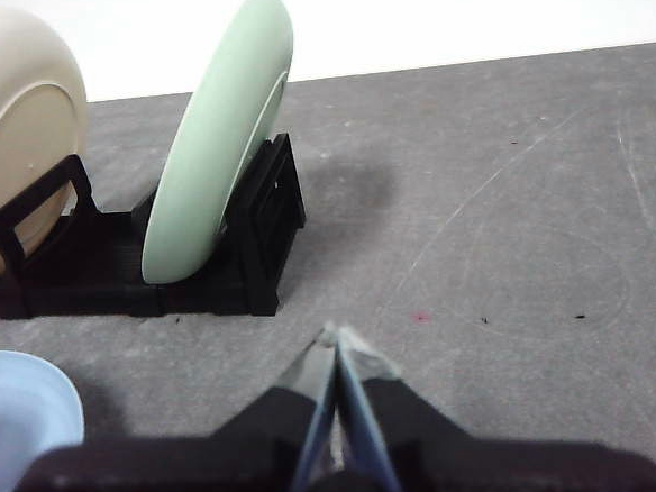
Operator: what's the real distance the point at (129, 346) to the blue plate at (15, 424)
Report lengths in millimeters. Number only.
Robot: 71
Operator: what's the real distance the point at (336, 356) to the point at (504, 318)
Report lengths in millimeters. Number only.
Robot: 210
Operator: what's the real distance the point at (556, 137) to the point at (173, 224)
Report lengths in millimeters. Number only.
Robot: 377
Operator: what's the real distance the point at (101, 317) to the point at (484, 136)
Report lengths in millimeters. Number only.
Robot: 378
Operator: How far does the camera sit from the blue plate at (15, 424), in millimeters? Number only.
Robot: 278
